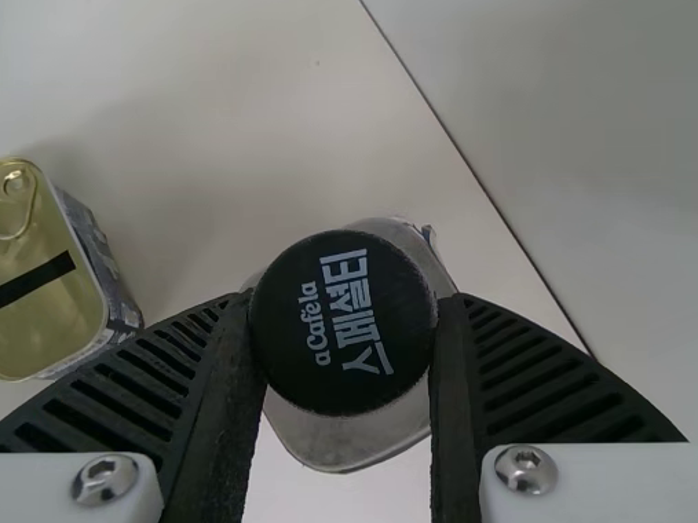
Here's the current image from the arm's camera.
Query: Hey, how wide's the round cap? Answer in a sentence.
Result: The breadth of the round cap is about 0.036 m.
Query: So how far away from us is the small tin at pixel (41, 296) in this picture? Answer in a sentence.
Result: Seen from the camera, the small tin at pixel (41, 296) lies at a depth of 0.229 m.
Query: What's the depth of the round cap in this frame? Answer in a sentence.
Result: The depth at the round cap is 0.106 m.
